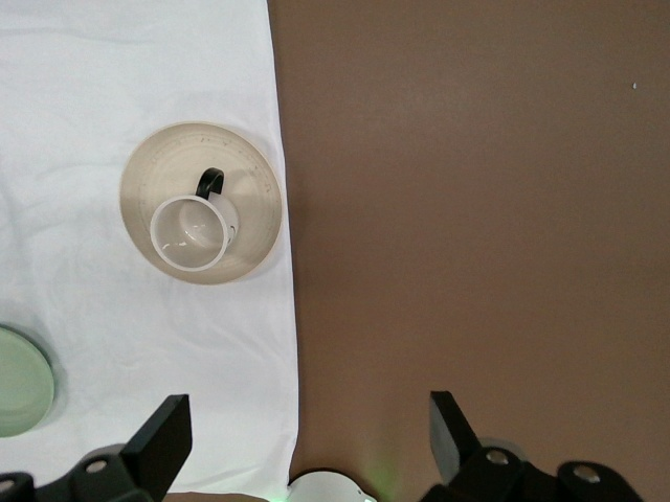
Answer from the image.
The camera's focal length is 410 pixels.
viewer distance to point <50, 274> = 60.5 cm
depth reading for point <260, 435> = 66.9 cm
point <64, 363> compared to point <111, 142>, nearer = Point <111, 142>
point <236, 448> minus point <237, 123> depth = 12.7 cm
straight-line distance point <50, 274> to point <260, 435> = 41.2 cm
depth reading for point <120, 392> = 65.4 cm
